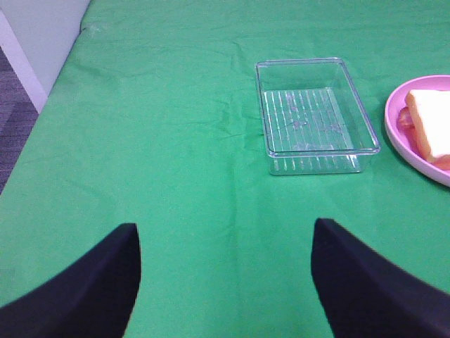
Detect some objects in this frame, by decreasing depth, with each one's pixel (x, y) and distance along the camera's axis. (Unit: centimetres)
1. pink plate: [396, 101], 50.9 cm
2. bread slice: [429, 110], 46.3 cm

